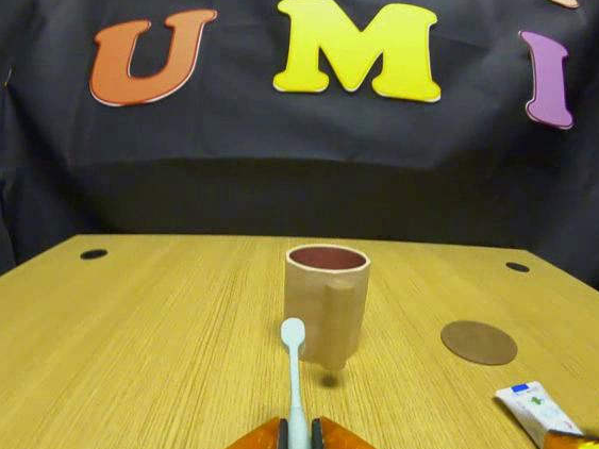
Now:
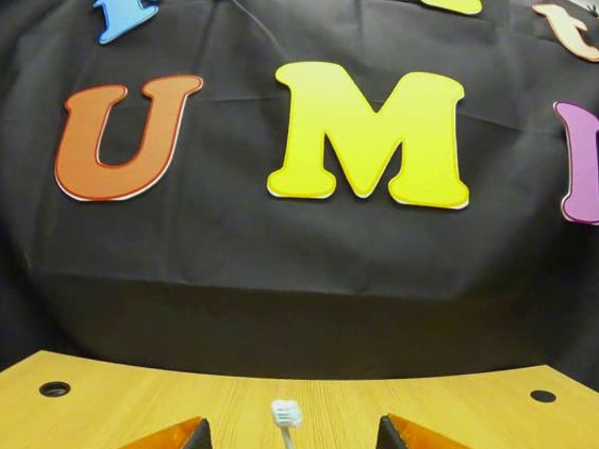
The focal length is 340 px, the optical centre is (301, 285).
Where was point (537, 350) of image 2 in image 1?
[517, 234]
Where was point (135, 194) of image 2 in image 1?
[163, 96]
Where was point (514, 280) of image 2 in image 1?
[484, 164]
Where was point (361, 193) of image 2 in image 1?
[349, 87]
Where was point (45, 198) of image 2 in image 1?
[81, 108]
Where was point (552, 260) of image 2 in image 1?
[522, 152]
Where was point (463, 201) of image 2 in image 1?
[436, 96]
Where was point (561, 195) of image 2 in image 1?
[525, 99]
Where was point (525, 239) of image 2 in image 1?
[492, 129]
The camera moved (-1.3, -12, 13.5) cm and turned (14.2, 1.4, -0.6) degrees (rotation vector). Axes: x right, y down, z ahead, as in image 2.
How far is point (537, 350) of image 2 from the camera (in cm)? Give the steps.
In image 1: (517, 234)
Lens distortion: too large to triangulate
Depth ≈ 57.9 cm
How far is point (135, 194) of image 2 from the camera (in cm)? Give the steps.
In image 1: (163, 96)
Lens distortion: too large to triangulate
Depth ≈ 51.2 cm
